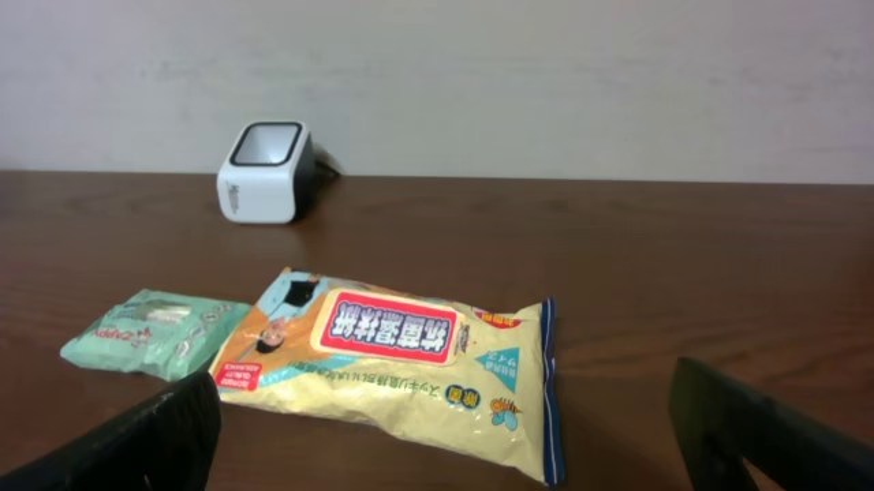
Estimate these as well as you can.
- Suppose something hits the mint-green packet @ (161, 333) on the side opposite the yellow pack. Does the mint-green packet @ (161, 333) move left or right in the image? Format: JSON
- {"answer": "right"}
- When the mint-green packet @ (161, 333) is spotted before the yellow pack during a straight side-to-side glance across the photo, toward which side, right or left, is the glance moving? Format: JSON
- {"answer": "right"}
